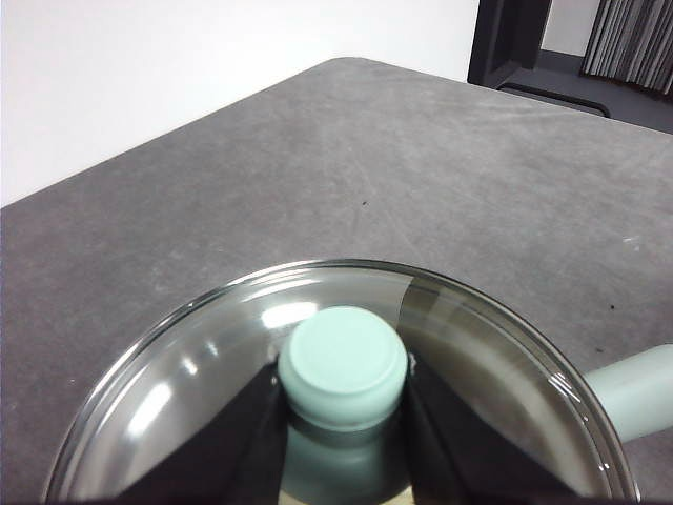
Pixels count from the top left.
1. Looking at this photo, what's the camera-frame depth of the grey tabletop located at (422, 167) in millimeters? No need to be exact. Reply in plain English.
The grey tabletop located at (422, 167) lies at roughly 556 millimeters from the camera.
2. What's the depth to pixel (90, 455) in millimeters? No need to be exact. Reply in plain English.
From where the picture was taken, pixel (90, 455) is about 141 millimeters away.
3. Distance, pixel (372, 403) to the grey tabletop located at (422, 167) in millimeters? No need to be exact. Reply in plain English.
The grey tabletop located at (422, 167) lies at a distance from pixel (372, 403) of about 479 millimeters.
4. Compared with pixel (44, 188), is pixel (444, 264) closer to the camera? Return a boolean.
true
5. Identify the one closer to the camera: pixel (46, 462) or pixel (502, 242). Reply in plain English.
Between pixel (46, 462) and pixel (502, 242), the lens is nearest to pixel (46, 462).
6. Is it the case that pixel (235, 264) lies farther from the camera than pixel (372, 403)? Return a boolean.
true
